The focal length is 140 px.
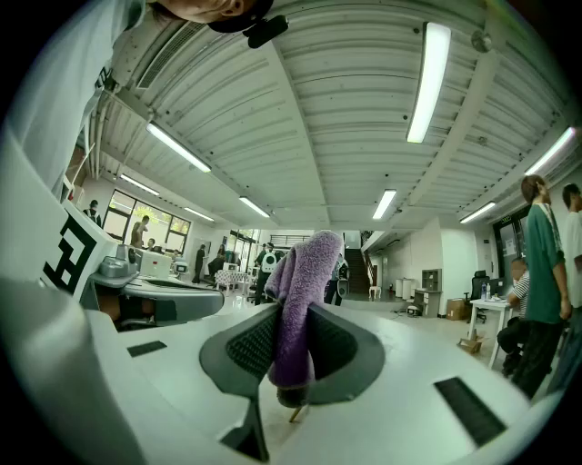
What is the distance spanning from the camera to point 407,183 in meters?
2.43

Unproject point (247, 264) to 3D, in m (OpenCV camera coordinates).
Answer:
(-1.817, 1.247, 5.154)

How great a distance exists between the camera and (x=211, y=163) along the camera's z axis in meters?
2.61

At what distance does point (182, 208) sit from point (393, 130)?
7058 millimetres

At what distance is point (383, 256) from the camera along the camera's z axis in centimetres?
553.8

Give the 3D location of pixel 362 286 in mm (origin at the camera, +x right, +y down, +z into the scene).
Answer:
(2970, 2317, 5338)

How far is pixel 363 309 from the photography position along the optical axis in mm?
4027

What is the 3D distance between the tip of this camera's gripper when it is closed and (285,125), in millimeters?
2376

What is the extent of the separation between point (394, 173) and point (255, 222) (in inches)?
188.83

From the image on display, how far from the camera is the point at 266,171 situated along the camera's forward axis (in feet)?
9.28

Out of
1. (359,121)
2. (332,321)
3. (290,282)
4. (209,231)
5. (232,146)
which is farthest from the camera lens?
(209,231)

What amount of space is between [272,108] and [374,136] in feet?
5.19

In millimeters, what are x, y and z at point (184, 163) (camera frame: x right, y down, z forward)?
(-2564, -1625, 2477)

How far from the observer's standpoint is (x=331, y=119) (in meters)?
1.58

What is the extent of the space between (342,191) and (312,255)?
354.0cm

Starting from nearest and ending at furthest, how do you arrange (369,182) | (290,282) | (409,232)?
(290,282) < (369,182) < (409,232)

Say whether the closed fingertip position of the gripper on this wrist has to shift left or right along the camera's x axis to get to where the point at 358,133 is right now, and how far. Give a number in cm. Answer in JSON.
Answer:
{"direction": "right", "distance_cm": 100.8}

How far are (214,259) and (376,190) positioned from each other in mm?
5947

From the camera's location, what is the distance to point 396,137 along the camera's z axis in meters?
1.57

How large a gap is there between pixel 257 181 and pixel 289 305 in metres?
3.51

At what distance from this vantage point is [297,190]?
3410 millimetres

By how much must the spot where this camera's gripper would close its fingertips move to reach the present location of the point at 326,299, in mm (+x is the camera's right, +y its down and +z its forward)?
(961, 1858, 3552)

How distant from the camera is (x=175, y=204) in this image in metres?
4.55

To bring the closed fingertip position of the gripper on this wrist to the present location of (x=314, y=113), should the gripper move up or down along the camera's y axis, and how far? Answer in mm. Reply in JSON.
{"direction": "up", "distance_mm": 1733}

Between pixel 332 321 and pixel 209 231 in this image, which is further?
pixel 209 231

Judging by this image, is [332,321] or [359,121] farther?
[359,121]

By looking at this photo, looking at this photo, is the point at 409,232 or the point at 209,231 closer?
the point at 409,232
